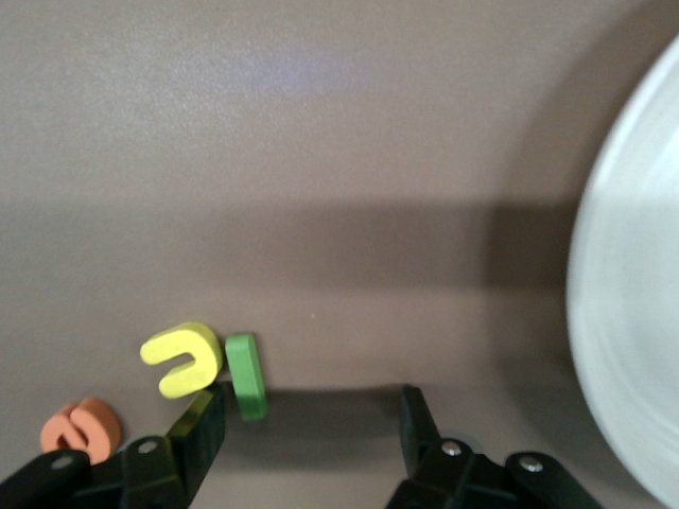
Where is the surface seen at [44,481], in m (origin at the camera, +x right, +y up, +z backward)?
(-0.071, -0.054, -0.098)

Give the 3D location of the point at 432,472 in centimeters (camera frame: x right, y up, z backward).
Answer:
(2.2, -5.4, -10.1)

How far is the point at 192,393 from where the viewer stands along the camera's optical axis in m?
0.154

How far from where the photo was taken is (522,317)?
0.145 metres

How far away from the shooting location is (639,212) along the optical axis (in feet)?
0.424

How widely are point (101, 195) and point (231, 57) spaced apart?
0.209ft

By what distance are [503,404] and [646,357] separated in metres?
0.050

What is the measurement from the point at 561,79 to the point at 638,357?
0.316 feet

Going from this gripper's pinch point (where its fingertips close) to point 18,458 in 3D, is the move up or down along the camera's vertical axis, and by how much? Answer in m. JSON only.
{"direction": "down", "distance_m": 0.020}

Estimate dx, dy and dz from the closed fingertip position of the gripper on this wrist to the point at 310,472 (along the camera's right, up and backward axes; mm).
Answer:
(-2, -26, 3)

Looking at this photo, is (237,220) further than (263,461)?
No

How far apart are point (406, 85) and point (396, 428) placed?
123 mm

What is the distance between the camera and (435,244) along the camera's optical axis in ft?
0.462

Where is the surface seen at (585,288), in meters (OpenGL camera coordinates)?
(0.077, -0.010, -0.129)

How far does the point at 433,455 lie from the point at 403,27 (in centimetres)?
12.5

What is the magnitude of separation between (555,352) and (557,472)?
56 mm

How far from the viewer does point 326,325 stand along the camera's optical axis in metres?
0.148

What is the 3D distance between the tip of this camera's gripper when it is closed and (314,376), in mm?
19

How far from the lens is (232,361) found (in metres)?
0.143

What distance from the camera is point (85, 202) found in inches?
5.47

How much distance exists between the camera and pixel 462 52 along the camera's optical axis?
0.418ft

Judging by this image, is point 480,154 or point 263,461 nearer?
point 480,154

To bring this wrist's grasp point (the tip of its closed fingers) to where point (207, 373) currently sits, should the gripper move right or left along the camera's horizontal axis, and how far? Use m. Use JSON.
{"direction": "left", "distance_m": 0.037}

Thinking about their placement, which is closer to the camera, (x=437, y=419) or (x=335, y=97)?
(x=335, y=97)

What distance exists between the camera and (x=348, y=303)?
0.146 metres
